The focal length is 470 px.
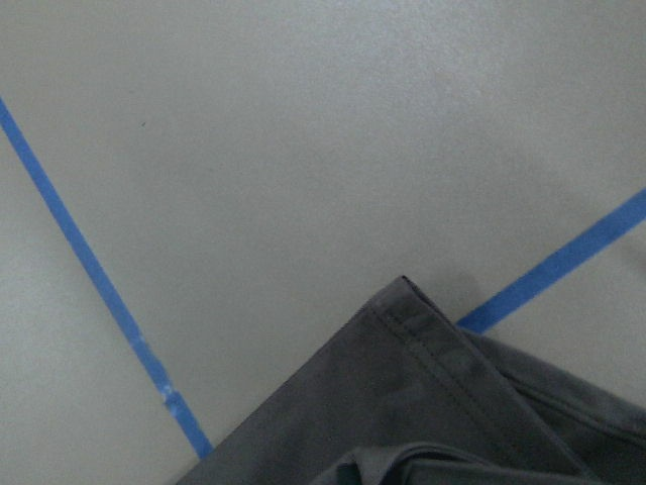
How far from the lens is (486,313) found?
20.3cm

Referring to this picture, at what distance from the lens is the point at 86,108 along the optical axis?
27.2 cm

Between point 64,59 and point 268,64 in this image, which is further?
point 64,59

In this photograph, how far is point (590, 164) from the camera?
194 mm

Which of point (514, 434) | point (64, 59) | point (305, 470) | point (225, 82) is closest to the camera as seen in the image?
point (514, 434)

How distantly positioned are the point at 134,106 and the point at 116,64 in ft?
0.10

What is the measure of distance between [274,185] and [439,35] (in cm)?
10.5

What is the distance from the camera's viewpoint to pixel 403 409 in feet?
0.69

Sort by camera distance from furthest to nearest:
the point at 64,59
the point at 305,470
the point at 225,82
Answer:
the point at 64,59 → the point at 225,82 → the point at 305,470

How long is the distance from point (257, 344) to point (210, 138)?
0.11 metres

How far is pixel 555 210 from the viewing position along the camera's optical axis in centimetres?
19.7

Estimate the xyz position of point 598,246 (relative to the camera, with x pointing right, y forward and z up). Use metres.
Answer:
(0.113, 0.192, -0.002)

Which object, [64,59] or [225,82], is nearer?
[225,82]

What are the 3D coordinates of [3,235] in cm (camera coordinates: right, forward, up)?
(-19.8, 28.7, 0.3)

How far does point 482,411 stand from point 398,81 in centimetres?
15.3

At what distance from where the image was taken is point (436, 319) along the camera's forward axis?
207 millimetres

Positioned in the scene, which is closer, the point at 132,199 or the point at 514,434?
the point at 514,434

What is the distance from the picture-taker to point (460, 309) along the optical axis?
206 mm

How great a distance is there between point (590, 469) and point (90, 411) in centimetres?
25.1

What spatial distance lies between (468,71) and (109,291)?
0.719ft

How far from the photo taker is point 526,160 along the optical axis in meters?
0.20

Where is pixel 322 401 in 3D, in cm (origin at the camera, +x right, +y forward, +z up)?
(-0.1, 22.1, -7.6)

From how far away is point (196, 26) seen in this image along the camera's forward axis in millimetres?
253
